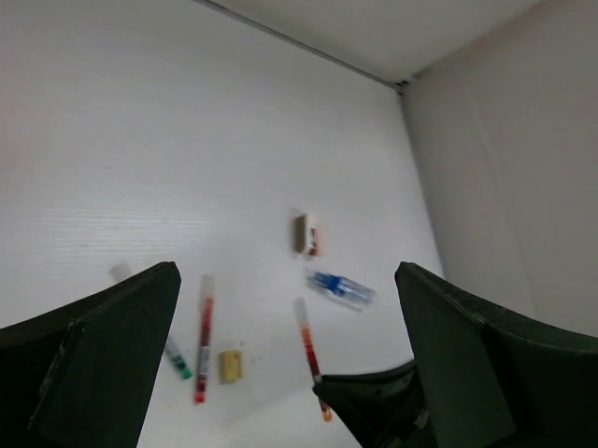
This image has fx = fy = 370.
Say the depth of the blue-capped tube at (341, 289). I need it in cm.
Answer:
56.3 centimetres
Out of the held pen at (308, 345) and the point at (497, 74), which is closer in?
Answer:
The held pen at (308, 345)
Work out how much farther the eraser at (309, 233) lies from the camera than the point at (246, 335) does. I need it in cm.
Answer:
8.6 centimetres
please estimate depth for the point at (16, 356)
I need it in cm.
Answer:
6.6 centimetres
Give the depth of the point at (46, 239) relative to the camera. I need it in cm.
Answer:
33.3 centimetres
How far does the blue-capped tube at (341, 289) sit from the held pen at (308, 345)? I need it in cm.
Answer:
10.3 centimetres
